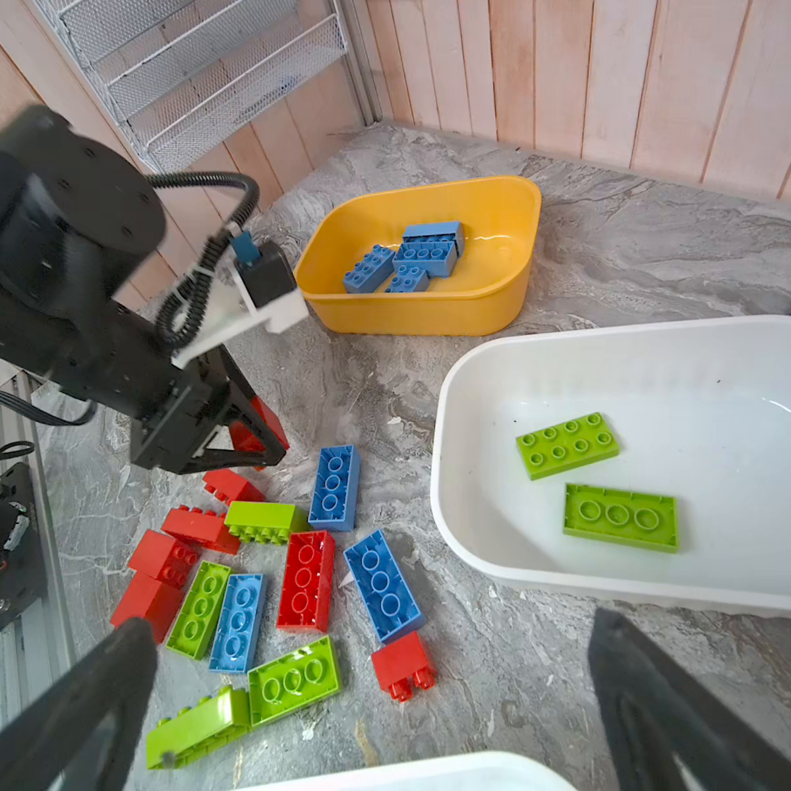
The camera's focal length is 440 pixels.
What advance is still needed to bring the fingertips level with the on-edge blue brick at pixel x=331, y=515? Answer in mm. Leave out the unit. 210
How far should I advance the hand so its fingertips are level with the yellow tub at pixel x=468, y=303? Answer in mm. Leave out the unit. 308
So how far away from us is the white tub at pixel x=766, y=421 in this picture? Answer in mm. Leave out the unit. 295
Is the gripper currently to the right of the yellow tub at pixel x=468, y=303, so that it must move left? nope
